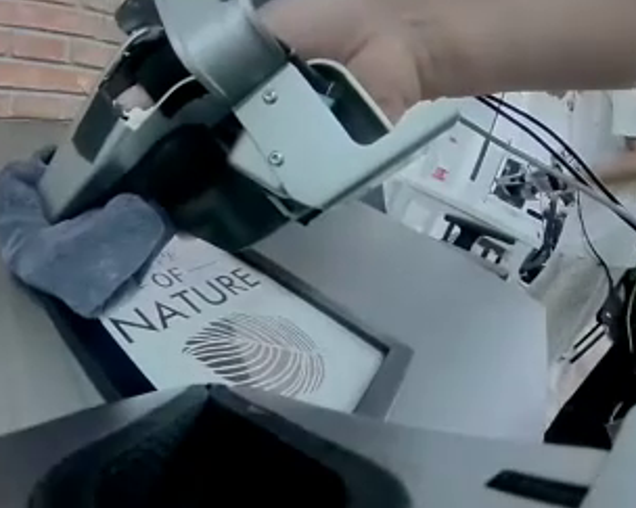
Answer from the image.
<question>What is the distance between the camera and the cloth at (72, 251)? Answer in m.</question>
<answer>The depth is 0.117 m.</answer>
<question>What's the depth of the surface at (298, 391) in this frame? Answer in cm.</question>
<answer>14.6 cm, roughly.</answer>
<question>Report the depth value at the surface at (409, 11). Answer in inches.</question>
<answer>The surface at (409, 11) sits about 4.3 in away.</answer>
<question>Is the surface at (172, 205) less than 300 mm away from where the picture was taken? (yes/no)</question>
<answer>Yes.</answer>
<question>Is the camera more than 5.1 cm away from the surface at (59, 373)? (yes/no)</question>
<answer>Yes.</answer>
